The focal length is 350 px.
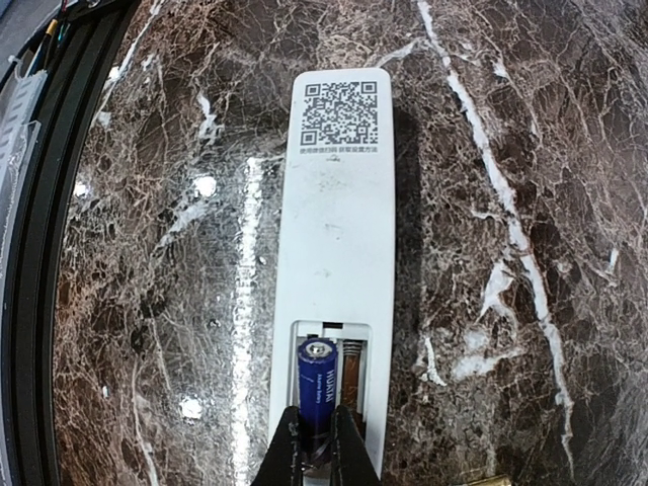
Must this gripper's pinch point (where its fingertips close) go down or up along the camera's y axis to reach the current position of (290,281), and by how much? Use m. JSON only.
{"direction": "up", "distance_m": 0.041}

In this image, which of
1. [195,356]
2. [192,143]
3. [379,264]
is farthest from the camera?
[192,143]

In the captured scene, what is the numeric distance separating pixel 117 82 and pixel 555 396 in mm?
266

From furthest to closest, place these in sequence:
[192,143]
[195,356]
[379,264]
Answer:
[192,143]
[195,356]
[379,264]

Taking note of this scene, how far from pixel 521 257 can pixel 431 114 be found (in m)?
0.07

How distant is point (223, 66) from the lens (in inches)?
6.07

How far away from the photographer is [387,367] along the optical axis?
0.310 ft

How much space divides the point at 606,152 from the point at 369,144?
0.364ft

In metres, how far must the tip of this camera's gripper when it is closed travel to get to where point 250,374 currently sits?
0.04

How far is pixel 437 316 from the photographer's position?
0.11m

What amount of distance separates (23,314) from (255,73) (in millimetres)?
185

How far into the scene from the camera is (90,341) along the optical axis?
5.35 inches

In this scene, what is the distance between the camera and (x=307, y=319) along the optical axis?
0.10m

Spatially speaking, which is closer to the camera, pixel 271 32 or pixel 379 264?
pixel 379 264

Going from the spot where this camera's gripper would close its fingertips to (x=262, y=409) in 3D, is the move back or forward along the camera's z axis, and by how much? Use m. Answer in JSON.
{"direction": "forward", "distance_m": 0.023}

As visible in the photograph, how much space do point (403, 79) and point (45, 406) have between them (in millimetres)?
243

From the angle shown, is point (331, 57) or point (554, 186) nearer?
point (554, 186)

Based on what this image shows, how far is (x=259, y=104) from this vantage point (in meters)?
0.14

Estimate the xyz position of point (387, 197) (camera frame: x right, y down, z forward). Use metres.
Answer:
(0.022, -0.014, 0.103)

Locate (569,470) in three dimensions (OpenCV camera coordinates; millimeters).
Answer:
(98, 87, 89)

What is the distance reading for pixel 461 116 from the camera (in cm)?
12.6

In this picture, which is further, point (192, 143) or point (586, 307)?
point (192, 143)

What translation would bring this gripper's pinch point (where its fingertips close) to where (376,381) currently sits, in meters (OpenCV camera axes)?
(0.017, -0.012, 0.000)

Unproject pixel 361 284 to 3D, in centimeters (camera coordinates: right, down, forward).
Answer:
(1.4, 1.2, 10.0)

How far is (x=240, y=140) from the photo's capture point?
14.2cm

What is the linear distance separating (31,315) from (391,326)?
18.8 cm

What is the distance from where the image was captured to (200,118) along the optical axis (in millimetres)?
149
